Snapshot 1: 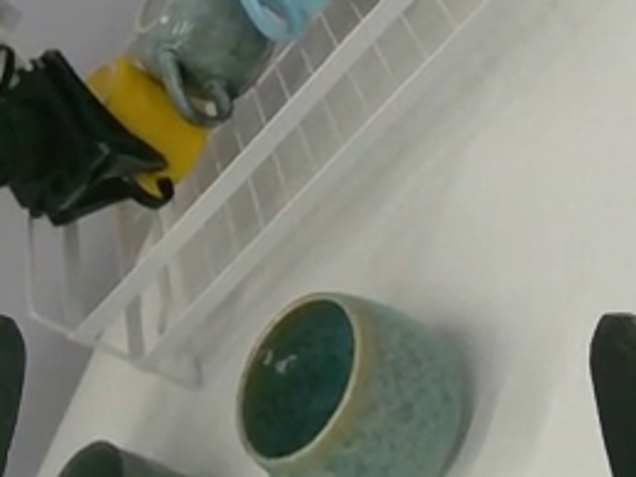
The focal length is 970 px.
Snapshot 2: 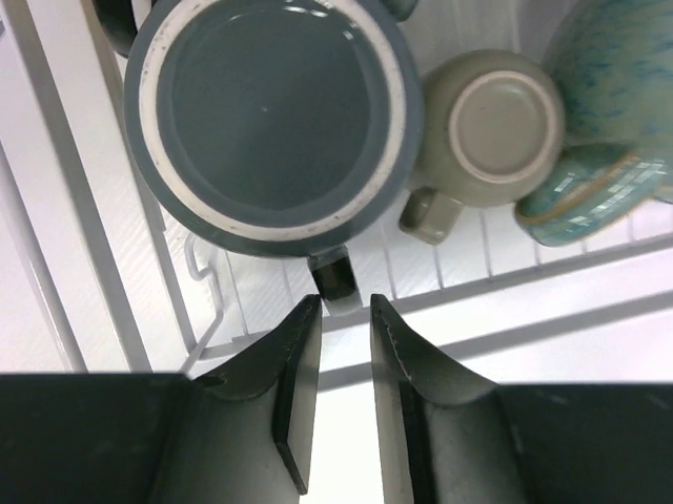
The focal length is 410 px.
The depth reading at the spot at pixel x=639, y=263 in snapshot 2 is 25 centimeters.
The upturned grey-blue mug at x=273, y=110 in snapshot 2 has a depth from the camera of 11 centimeters.
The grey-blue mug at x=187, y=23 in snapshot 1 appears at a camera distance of 70 centimeters.
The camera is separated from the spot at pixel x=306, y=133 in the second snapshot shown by 11 centimeters.
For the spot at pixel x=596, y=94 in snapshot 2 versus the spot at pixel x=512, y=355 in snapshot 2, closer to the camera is the spot at pixel x=596, y=94 in snapshot 2.
